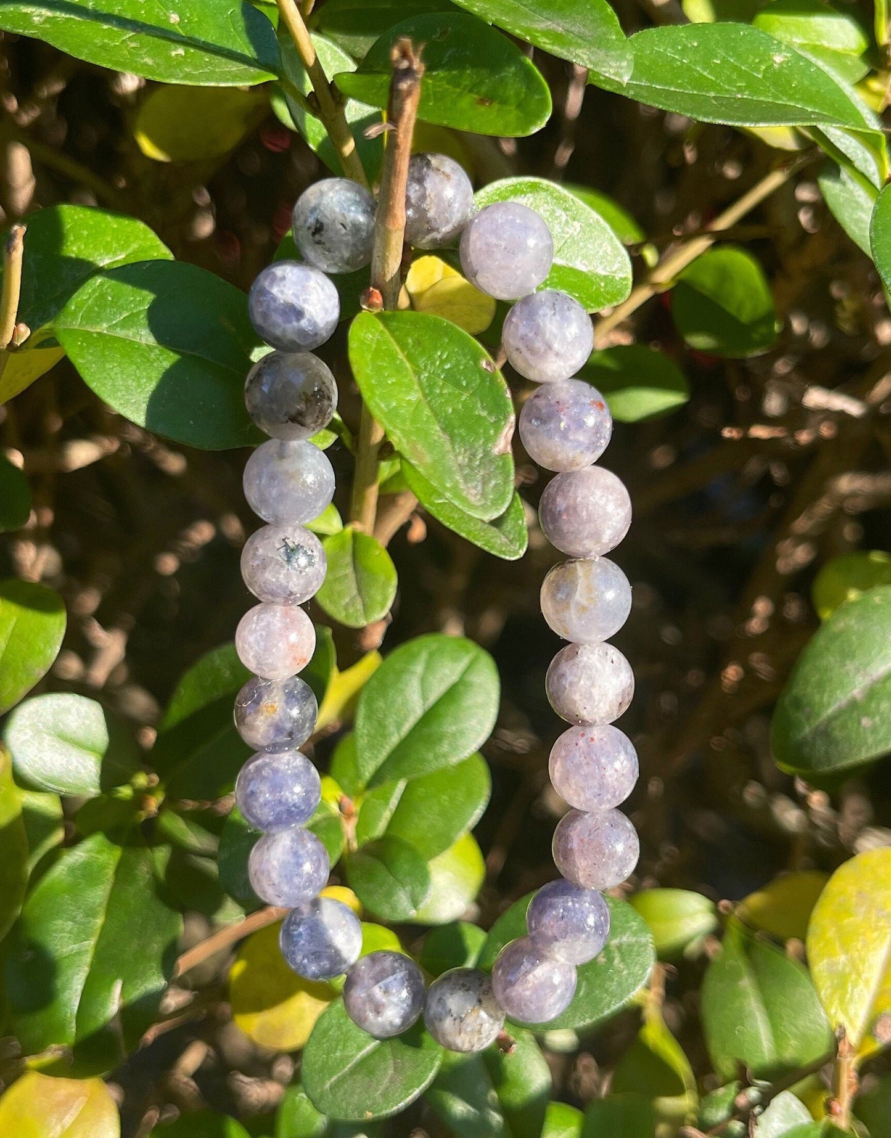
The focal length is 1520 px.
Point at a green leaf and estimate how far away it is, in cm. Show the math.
Location: (460, 76)
Opposite edges: (367, 56), (549, 99)
Apparent span = √((549 − 367)² + (99 − 56)²) = 187 px
Actual span ≈ 1.6 cm
Depth = focal length × actual span / apparent span = 1520 × 1.6 / 187 = 13.0 cm
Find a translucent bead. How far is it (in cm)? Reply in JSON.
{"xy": [507, 251], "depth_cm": 12.9}
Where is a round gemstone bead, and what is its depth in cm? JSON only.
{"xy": [566, 425], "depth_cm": 13.3}
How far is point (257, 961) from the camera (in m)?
0.171
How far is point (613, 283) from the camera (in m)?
0.146
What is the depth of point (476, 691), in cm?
16.7
